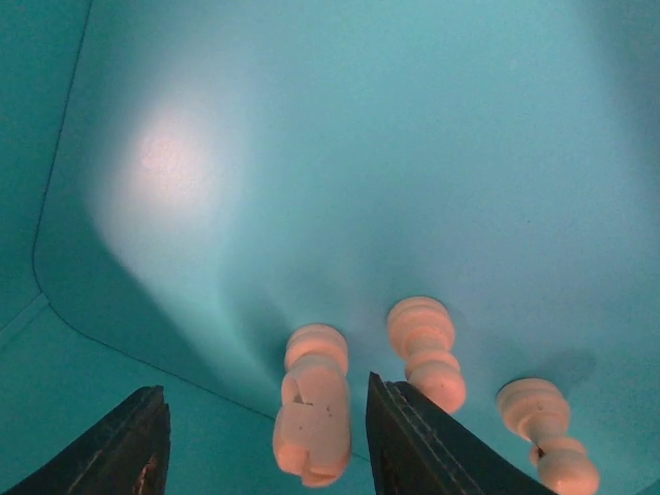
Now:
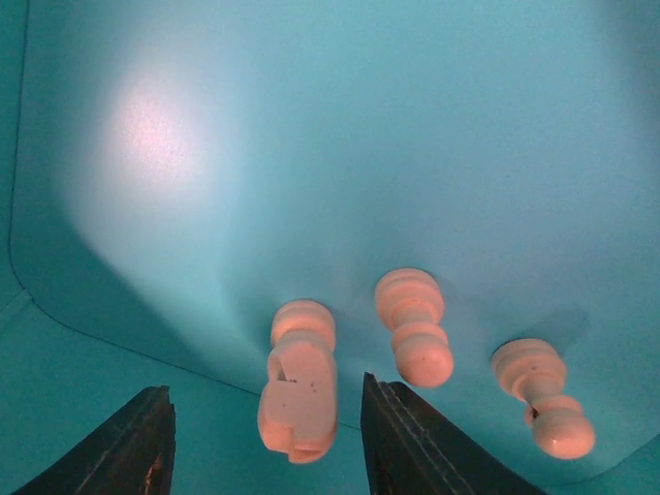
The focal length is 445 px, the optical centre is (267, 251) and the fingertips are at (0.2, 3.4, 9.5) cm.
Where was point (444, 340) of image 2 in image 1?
[457, 369]
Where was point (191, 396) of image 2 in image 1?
[205, 413]
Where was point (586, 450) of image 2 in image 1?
[589, 492]
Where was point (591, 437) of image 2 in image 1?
[594, 480]
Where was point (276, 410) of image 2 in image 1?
[292, 432]
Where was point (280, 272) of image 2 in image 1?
[296, 296]
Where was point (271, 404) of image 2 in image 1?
[287, 426]
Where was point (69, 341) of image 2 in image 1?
[83, 348]
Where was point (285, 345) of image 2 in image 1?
[301, 368]
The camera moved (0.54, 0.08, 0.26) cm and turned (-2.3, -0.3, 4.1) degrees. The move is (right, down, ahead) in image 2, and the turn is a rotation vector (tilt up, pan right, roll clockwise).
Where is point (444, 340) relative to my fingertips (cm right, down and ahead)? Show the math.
In image 1: (457, 369)
Lens distortion: small
Corrected for the turn = (457, 369) rotated by (2.3, 0.3, -4.1) degrees = (465, 337)
Disparity in x = 465 - 444 = 21 px
Pixels from centre = 465 - 267 = 198 px
Depth = (focal length * move right - pixels from centre * move ahead) / disparity = (445 * 0.54 - 198 * 0.26) / 21 = (240.3 - 51.48) / 21 = 188.82 / 21 = 9.0 cm
Right of the camera = (x - centre x) * depth / focal length = (444 - 267) * 9.0 / 445 = 3.6 cm
Down from the camera = (y - centre y) * depth / focal length = (340 - 251) * 9.0 / 445 = 1.8 cm
From the fingertips = (right, down, depth) - fingertips = (3.6, 1.8, 9.0) - (0.2, 3.4, 9.5) = (3.4, -1.6, -0.5) cm
Between the fingers? maybe
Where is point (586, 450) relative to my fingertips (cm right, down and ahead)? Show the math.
In image 1: (589, 492)
Lens distortion: small
Corrected for the turn = (589, 492) rotated by (2.3, 0.3, -4.1) degrees = (602, 447)
Disparity in x = 602 - 586 = 16 px
Pixels from centre = 602 - 267 = 335 px
Depth = (focal length * move right - pixels from centre * move ahead) / disparity = (445 * 0.54 - 335 * 0.26) / 16 = (240.3 - 87.1) / 16 = 153.2 / 16 = 9.6 cm
Right of the camera = (x - centre x) * depth / focal length = (586 - 267) * 9.6 / 445 = 6.9 cm
Down from the camera = (y - centre y) * depth / focal length = (450 - 251) * 9.6 / 445 = 4.3 cm
From the fingertips = (right, down, depth) - fingertips = (6.9, 4.3, 9.6) - (0.2, 3.4, 9.5) = (6.7, 0.9, 0.1) cm
Between the fingers? no
